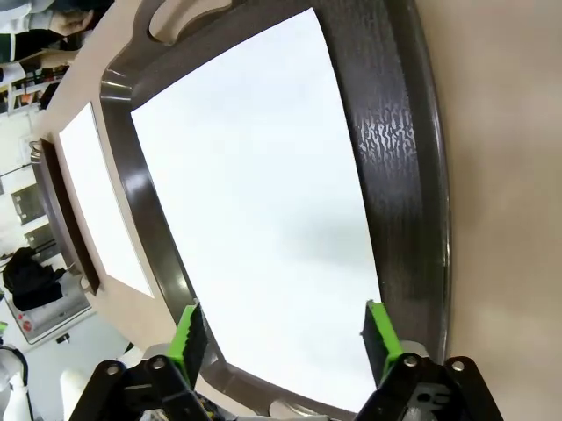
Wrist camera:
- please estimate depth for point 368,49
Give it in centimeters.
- Approximately 12.8 centimeters
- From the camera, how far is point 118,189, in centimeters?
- Approximately 37.2 centimeters
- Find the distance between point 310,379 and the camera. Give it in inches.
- Approximately 10.0 inches
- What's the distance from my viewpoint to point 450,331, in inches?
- Approximately 6.3 inches
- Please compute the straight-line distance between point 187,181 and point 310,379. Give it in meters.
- Approximately 0.202 meters
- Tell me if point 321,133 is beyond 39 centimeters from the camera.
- No
